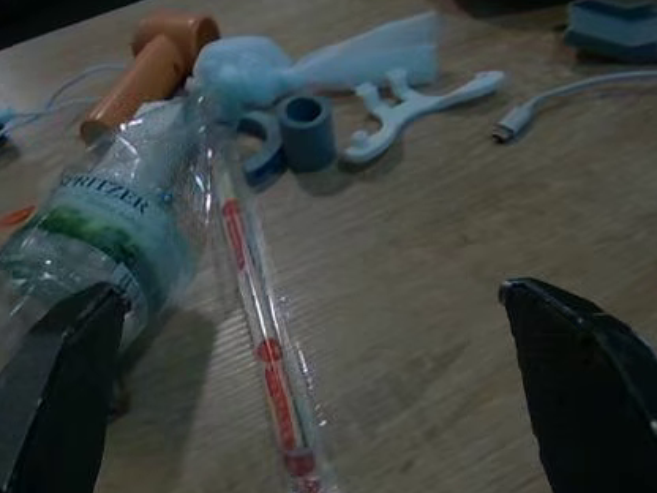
Which is closer to the camera if you compare the crushed plastic bottle near (67, 244) and the point at (16, 443)?
point at (16, 443)

between the point at (136, 173) and the point at (43, 154) which is further from camera
point at (43, 154)

How far does the point at (637, 261) lie from the point of view of this shot? I need it in inches. Leave out the unit.
10.6

Estimate the camera's range to the point at (161, 289). I need it in inches. Leave out the unit.
9.9

need distance the crushed plastic bottle near (67, 244) to the point at (428, 95)
I need it in inches. Leave out the unit.
9.1

